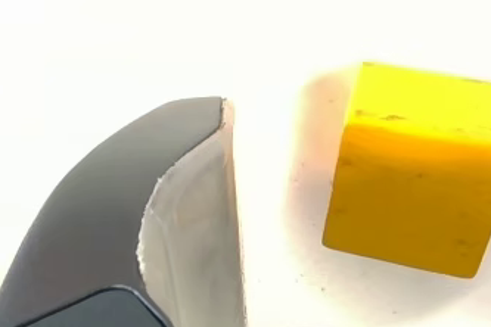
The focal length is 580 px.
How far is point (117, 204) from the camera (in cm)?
8.6
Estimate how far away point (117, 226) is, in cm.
8.2
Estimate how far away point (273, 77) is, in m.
0.182
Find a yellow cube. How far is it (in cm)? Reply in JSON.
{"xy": [422, 168], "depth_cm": 14.1}
